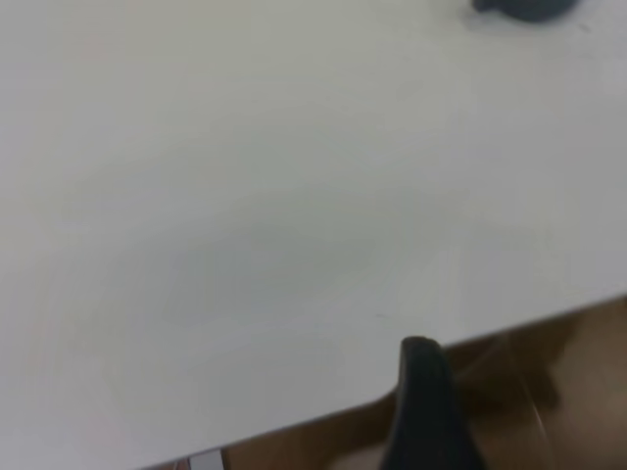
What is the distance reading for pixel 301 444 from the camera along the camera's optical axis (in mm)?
1135

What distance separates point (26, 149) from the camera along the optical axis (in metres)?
0.537

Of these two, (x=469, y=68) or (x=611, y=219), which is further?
(x=469, y=68)

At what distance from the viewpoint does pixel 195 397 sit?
457mm

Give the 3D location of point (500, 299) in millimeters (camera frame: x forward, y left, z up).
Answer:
(479, -143, -45)

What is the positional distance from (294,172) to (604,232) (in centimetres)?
26.3

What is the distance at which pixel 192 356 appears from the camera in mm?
467

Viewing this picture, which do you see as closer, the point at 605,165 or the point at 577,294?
the point at 577,294

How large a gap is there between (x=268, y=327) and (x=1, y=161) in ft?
0.931

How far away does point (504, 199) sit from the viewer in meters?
0.510

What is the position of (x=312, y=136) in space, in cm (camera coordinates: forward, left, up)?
(53.6, 0.7, 9.5)

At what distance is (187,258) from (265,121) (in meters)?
0.144

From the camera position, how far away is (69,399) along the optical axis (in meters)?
0.458

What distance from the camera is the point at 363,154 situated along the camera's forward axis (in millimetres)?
529

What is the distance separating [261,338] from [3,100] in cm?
33.1

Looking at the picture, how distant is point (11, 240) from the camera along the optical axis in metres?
0.506

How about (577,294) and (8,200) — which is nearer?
(577,294)

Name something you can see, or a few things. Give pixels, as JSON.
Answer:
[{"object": "grey cup", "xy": [529, 8]}]
